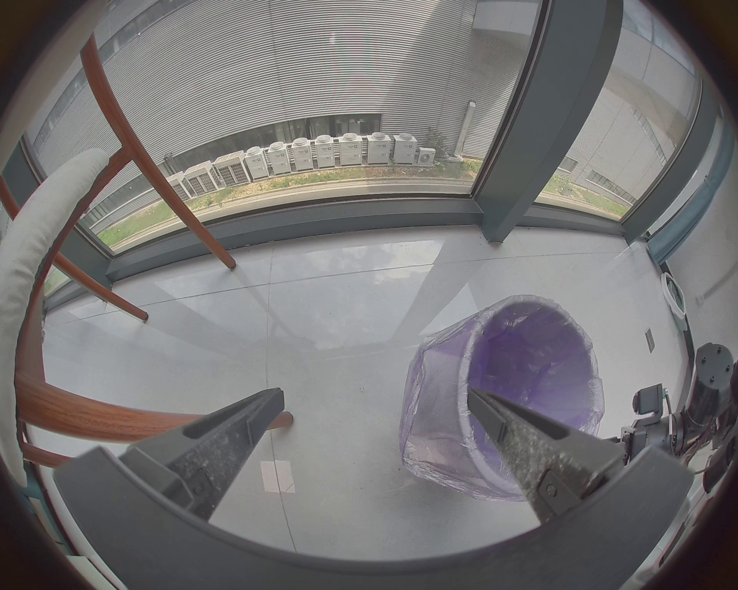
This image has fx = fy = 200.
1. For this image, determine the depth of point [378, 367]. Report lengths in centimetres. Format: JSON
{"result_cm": 39.5}
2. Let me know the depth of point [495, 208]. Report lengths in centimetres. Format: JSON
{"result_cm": 48.9}
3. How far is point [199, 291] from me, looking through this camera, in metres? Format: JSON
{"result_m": 0.445}
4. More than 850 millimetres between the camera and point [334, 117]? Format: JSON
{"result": false}
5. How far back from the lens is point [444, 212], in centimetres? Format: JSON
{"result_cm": 53.4}
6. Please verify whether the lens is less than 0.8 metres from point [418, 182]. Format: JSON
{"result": true}
